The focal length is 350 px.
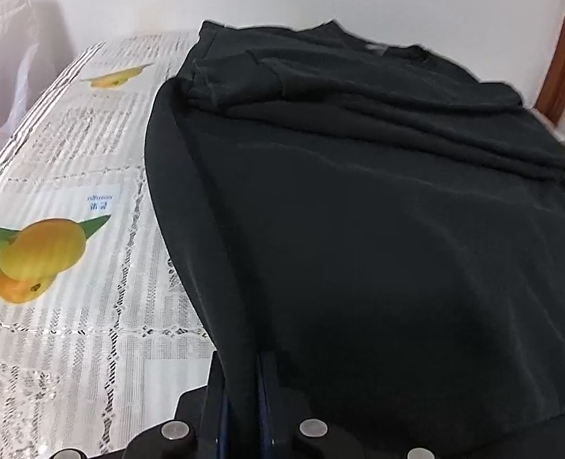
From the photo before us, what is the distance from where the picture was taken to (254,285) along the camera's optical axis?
0.147 metres

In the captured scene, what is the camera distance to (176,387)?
4.86 inches

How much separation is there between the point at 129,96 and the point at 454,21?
57.8cm

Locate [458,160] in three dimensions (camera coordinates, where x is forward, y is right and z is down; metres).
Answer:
(0.245, 0.138, -0.057)

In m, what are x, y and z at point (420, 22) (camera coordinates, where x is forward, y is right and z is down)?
(0.510, 0.254, -0.372)

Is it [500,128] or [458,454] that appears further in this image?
[500,128]

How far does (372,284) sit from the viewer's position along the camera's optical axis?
154 mm

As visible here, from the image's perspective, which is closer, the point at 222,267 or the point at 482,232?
the point at 222,267

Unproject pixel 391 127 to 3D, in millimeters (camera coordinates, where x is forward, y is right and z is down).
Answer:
(244, 82, -76)

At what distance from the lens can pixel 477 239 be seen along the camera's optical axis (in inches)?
7.07

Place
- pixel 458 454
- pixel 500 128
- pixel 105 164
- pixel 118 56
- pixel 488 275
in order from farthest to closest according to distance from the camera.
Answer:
1. pixel 118 56
2. pixel 500 128
3. pixel 105 164
4. pixel 488 275
5. pixel 458 454

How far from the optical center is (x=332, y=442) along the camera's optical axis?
6.7 cm

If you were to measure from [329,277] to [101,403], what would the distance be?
0.112m

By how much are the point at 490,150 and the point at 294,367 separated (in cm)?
24.7

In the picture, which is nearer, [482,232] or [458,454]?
[458,454]

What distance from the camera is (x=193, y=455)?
65 millimetres

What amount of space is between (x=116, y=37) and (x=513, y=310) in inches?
23.67

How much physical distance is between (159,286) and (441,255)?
0.471ft

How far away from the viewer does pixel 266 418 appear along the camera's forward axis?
7.6 cm

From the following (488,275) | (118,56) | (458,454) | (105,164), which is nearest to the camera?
(458,454)

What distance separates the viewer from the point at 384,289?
0.499 ft

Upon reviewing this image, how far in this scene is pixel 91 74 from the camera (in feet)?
1.080

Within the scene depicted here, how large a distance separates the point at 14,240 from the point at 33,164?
0.267ft
